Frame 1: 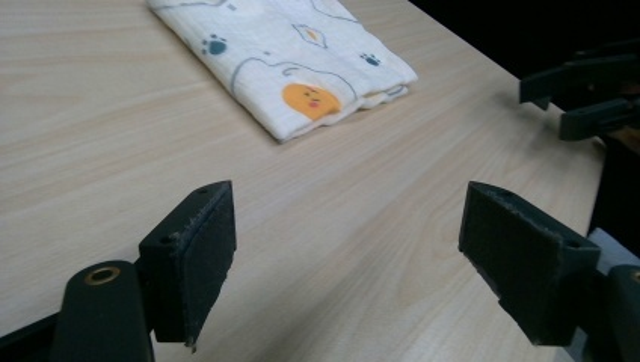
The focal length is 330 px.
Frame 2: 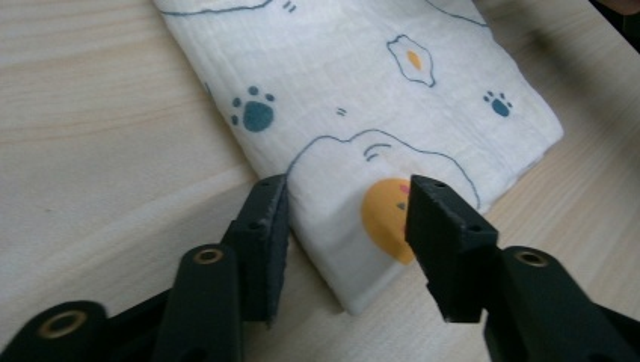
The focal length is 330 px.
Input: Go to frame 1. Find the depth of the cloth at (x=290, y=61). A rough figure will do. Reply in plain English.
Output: Roughly 21 centimetres from the viewpoint.
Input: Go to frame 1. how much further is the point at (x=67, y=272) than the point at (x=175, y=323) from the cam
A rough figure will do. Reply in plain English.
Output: Around 4 centimetres deeper.
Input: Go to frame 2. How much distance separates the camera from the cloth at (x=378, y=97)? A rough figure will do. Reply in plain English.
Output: Roughly 13 centimetres from the viewpoint.
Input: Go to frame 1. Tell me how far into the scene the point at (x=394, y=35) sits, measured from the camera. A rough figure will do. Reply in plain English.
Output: 34 centimetres from the camera.
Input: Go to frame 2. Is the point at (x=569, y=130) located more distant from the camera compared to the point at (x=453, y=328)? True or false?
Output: True
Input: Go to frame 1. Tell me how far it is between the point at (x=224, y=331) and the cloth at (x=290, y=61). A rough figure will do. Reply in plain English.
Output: Roughly 16 centimetres.
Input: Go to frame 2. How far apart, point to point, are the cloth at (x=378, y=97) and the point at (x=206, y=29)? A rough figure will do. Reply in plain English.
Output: It comes to 7 centimetres.
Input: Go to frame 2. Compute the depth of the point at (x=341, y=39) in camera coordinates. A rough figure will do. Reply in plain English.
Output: 14 centimetres, roughly.
